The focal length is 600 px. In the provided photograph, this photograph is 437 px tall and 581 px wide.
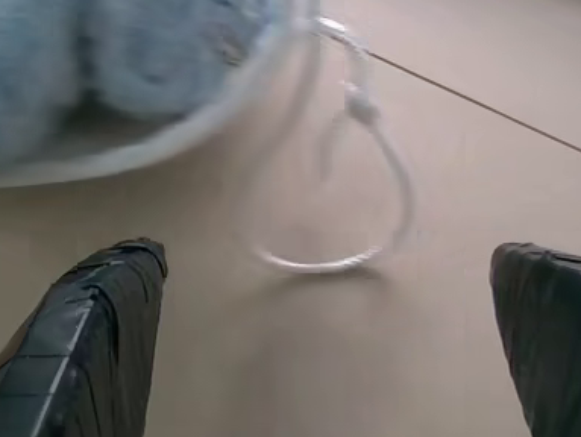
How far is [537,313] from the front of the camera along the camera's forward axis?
0.086 metres

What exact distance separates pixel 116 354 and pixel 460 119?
161mm

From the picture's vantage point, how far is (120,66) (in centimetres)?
13.8

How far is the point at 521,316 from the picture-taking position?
0.298ft

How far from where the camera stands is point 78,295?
71 millimetres

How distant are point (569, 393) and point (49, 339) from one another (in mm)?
61

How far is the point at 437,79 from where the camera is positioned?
0.708ft

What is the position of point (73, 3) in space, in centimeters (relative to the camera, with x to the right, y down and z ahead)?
(-4.7, -4.6, 12.7)

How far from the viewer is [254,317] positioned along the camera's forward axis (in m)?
0.146

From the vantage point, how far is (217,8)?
0.139 metres

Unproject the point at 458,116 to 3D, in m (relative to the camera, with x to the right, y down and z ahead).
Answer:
(0.055, -0.034, 0.205)

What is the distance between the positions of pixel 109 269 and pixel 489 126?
0.520ft

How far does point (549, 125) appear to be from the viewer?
0.208 meters

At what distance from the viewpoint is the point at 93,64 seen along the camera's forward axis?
13.6 centimetres

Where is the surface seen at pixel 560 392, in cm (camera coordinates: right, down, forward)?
(3.4, 2.2, 7.8)
